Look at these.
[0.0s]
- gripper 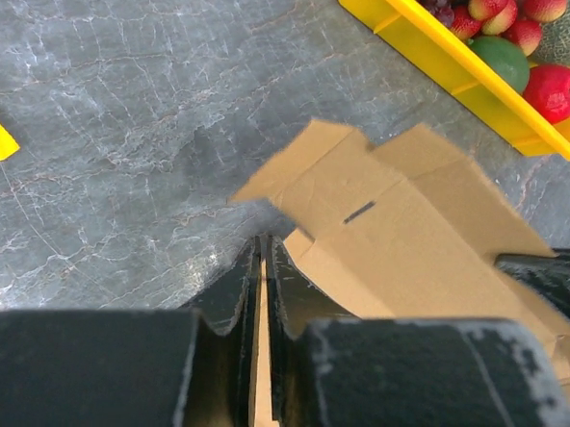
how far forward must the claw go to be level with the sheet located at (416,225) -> Something like 7.8cm.
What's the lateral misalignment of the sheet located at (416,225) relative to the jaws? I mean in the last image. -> I'd say 11.0cm right.
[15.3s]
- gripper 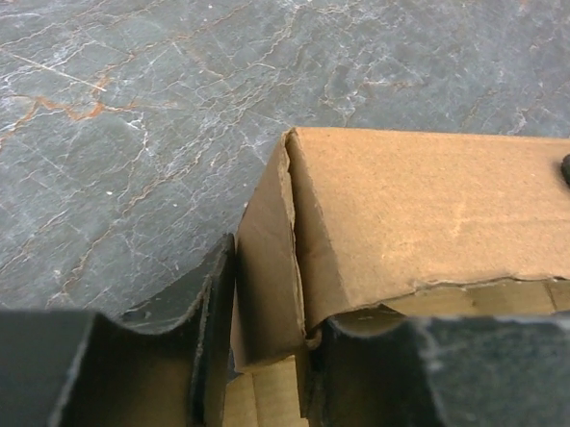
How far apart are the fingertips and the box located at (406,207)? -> Approximately 7.0cm.
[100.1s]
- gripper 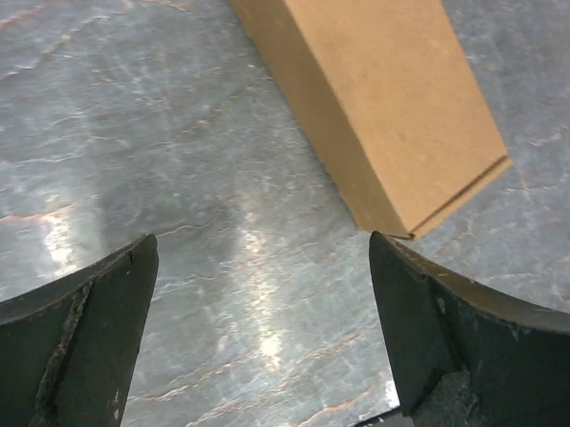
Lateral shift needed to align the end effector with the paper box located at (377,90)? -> Best guess: 6.3cm right.
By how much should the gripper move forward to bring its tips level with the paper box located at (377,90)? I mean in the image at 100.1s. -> 9.4cm.
